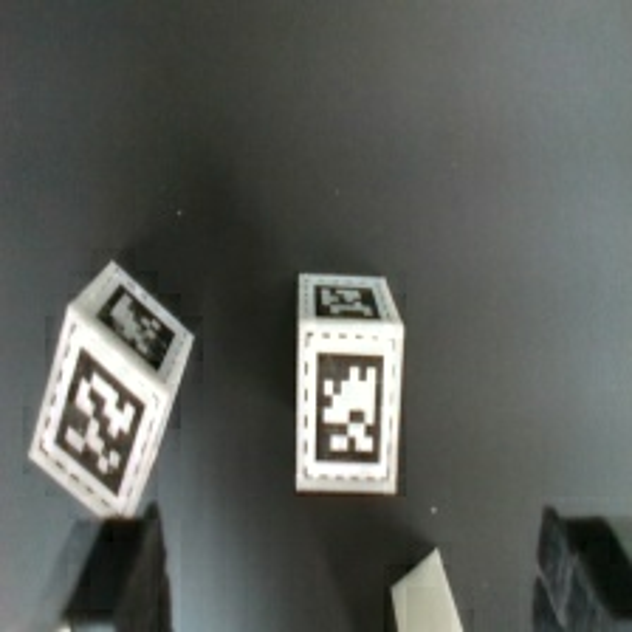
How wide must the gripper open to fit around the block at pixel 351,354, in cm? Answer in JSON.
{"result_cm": 3.0}
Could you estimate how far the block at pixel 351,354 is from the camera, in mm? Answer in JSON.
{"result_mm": 129}
